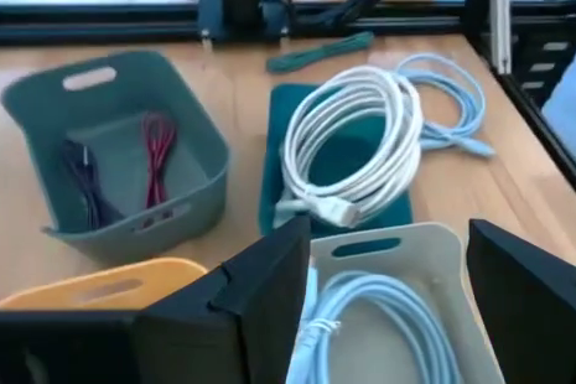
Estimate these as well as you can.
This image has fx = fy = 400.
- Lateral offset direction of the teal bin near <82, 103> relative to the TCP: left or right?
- Left
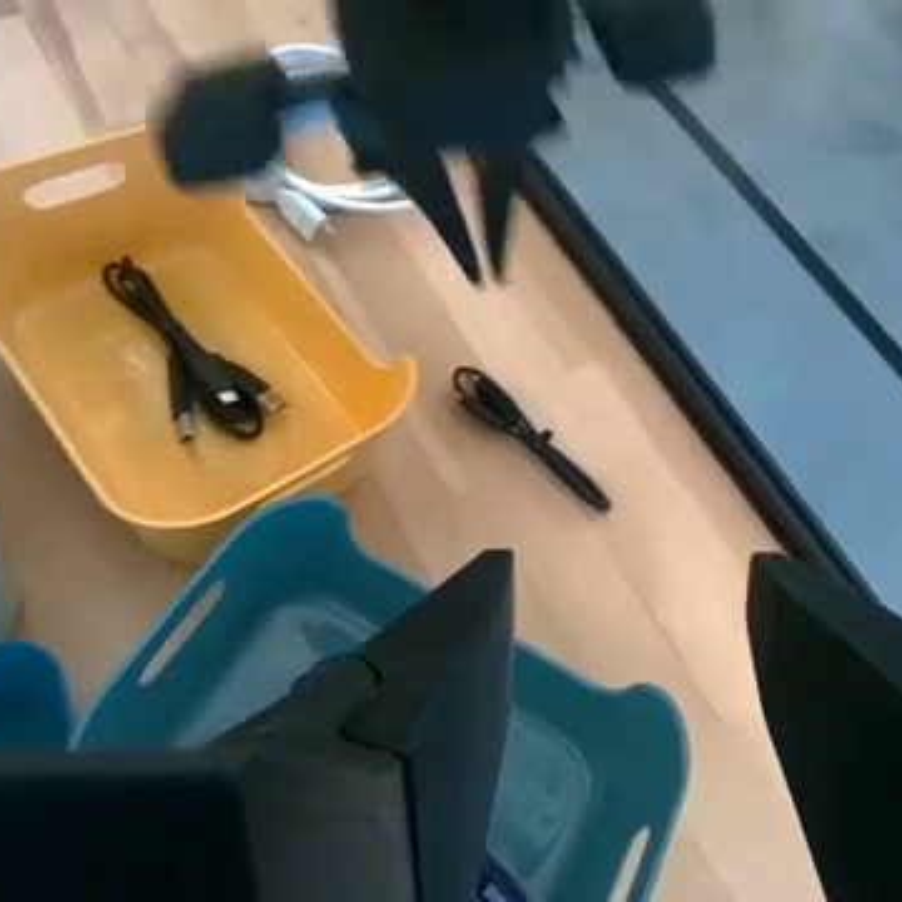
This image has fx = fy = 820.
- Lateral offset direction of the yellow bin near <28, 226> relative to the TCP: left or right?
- Left
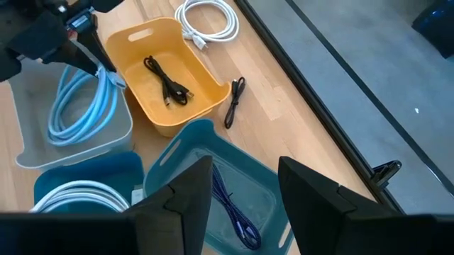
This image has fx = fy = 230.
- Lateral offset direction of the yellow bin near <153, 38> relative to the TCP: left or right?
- Left
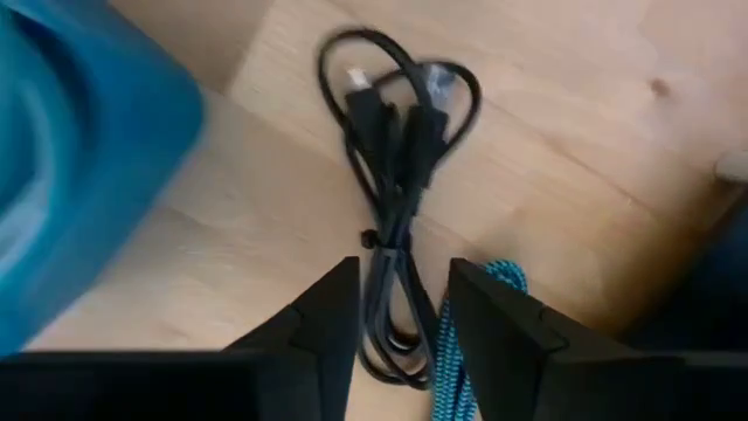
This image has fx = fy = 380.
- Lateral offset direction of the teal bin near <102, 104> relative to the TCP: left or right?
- Left
